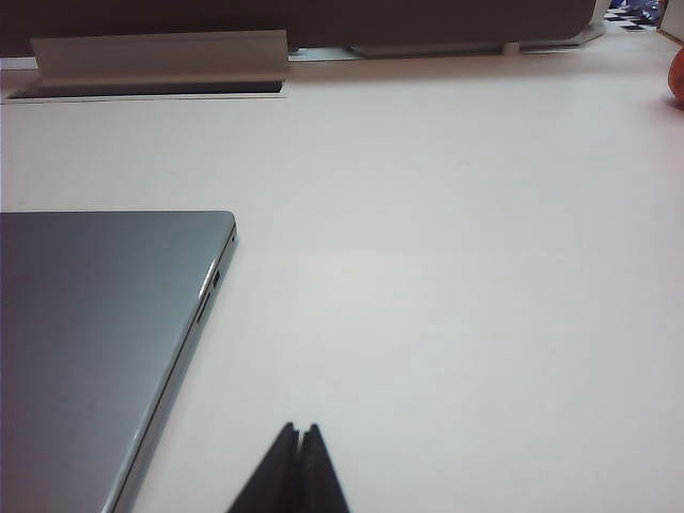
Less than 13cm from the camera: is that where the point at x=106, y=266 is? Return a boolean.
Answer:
False
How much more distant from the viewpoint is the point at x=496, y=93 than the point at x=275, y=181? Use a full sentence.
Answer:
The camera's distance to the point at x=496, y=93 is greater than its distance to the point at x=275, y=181 by 17.0cm.
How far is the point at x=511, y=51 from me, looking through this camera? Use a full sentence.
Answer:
The point at x=511, y=51 sits 75.2cm from the camera.
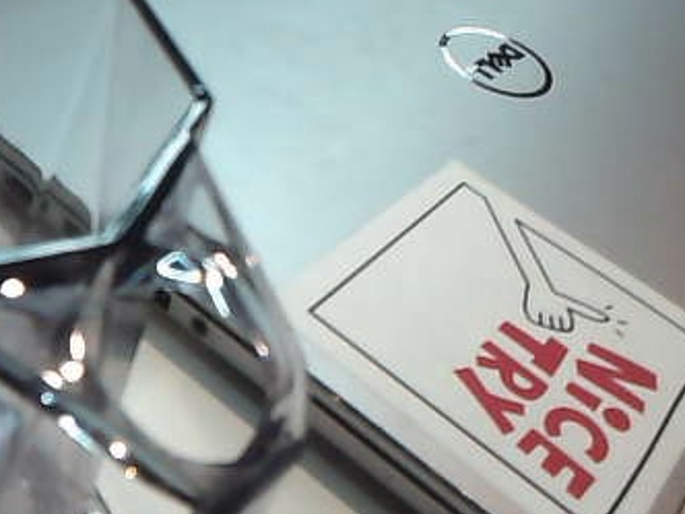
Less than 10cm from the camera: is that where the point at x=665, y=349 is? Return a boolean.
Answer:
False
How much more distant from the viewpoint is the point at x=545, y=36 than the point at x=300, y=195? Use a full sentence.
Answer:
The camera's distance to the point at x=545, y=36 is greater than its distance to the point at x=300, y=195 by 10.6cm.
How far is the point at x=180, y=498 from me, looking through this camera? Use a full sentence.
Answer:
The point at x=180, y=498 sits 9.0cm from the camera.
